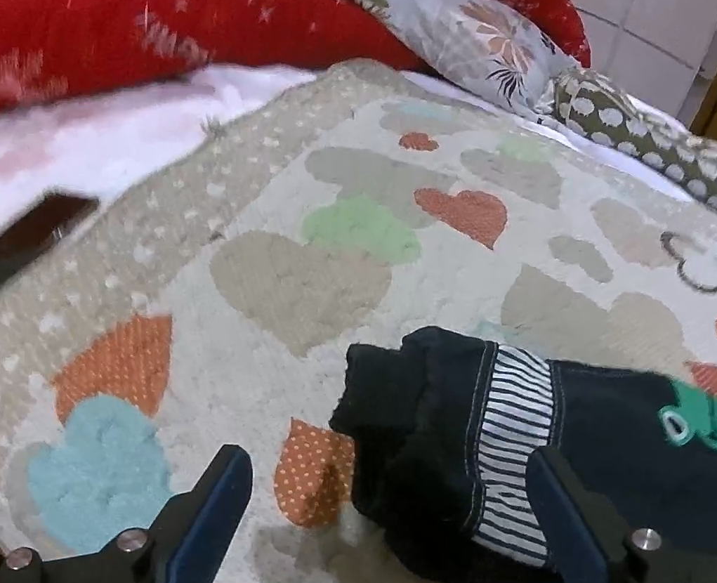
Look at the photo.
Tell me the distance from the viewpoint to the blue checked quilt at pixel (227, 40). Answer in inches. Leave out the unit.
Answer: No blue checked quilt in this image
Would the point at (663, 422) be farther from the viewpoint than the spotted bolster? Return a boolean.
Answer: False
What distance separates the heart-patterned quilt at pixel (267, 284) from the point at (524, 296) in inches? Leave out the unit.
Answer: 7.7
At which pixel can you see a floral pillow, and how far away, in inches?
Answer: (463, 24), 23.4in
